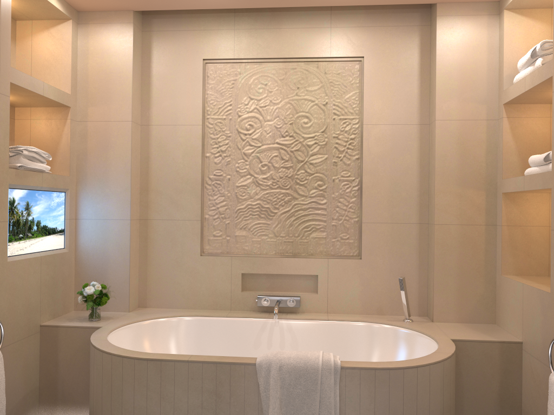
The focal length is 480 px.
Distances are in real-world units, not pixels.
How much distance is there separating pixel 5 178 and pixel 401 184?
7.49 ft

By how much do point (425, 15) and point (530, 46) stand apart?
66cm

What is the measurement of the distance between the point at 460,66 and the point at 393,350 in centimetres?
176

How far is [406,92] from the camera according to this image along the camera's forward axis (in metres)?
3.10

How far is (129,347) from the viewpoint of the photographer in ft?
9.13

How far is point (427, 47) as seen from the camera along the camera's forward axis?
3094 mm

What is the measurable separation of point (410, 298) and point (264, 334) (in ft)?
3.17

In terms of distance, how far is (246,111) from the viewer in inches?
127

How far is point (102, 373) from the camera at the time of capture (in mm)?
2279

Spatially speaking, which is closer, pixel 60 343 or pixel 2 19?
pixel 2 19

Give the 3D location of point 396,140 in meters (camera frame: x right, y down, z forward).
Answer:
(0.77, -0.43, 3.11)

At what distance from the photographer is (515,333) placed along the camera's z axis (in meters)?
2.61

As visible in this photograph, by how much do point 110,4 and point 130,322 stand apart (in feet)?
6.50

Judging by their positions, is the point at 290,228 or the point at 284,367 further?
the point at 290,228

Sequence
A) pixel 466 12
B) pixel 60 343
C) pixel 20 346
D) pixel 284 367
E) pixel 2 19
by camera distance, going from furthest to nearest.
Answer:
pixel 466 12 → pixel 60 343 → pixel 20 346 → pixel 2 19 → pixel 284 367

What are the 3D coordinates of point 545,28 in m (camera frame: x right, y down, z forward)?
(1.57, -1.05, 2.82)

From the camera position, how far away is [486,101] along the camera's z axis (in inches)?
115

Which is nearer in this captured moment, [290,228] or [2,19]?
[2,19]

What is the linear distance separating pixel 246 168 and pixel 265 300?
2.90 feet

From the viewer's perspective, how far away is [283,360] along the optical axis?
2083mm

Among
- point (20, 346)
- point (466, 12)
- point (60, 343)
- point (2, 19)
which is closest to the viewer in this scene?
point (2, 19)

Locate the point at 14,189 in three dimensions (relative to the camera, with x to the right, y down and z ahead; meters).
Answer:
(-1.39, -0.09, 2.54)

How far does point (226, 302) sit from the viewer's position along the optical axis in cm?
320
